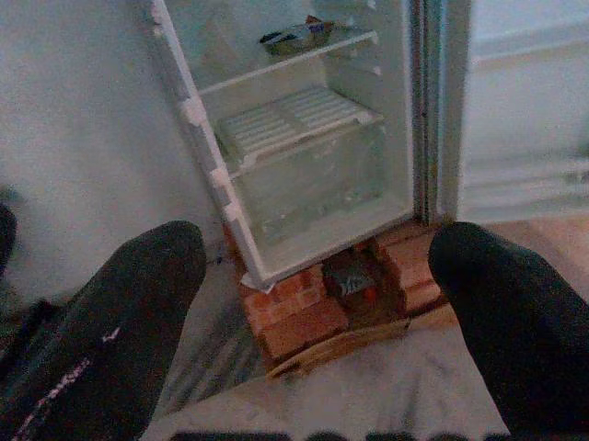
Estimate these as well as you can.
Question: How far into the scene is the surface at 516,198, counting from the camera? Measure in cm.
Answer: About 71.8 cm from the camera.

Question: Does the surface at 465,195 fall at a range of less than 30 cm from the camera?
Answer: No

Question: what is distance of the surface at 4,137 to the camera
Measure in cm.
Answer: The surface at 4,137 sits about 86.1 cm away.

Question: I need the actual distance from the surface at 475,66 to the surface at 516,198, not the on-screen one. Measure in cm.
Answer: About 27.7 cm.

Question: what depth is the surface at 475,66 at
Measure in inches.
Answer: It's about 23.2 in away.

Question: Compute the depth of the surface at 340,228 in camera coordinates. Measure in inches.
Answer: 35.4 in from the camera.

